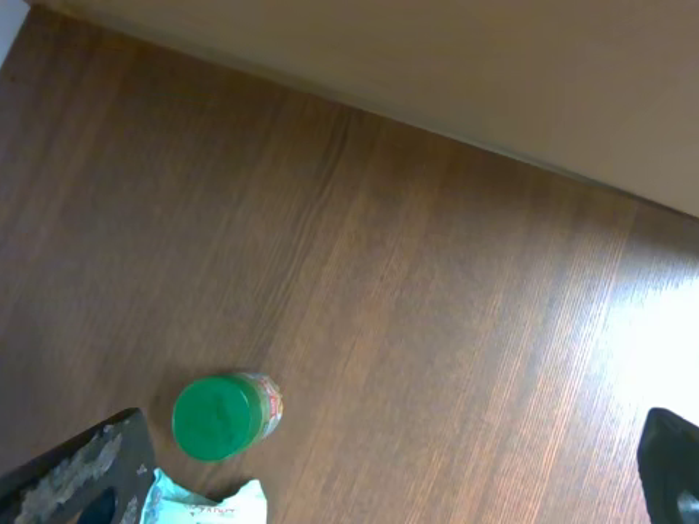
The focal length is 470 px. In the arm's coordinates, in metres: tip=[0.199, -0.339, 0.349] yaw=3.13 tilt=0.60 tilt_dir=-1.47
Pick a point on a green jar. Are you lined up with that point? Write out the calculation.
Green jar: pixel (230, 405)
Spot straight below the gripper: (428, 362)
Error right in the picture ≈ -0.155 m
Error up in the picture ≈ -0.032 m
Picture right, in the arm's axes = (cos(yaw), sin(yaw)) = (cos(3.13), sin(3.13)) = (-1.000, 0.012)
Picture up, in the arm's axes = (-sin(yaw), cos(yaw)) = (-0.012, -1.000)
Move = error right * picture right + error up * picture up = -0.155 * (-1.000, 0.012) + (-0.032) * (-0.012, -1.000) = (0.155, 0.030) m
Goal = tip + move = (0.199, -0.339) + (0.155, 0.030) = (0.354, -0.309) m
Length of the move = sqrt(0.155^2 + 0.030^2) = 0.158 m
Lined up (within 0.02 m)? 0.158 >= 0.02, so no
